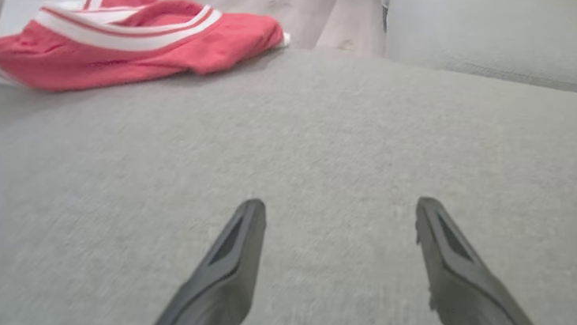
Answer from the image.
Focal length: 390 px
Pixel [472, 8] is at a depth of 73.5 centimetres.
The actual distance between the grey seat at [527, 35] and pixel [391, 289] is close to 63.1 centimetres.
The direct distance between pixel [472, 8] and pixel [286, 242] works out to 74.2 centimetres.
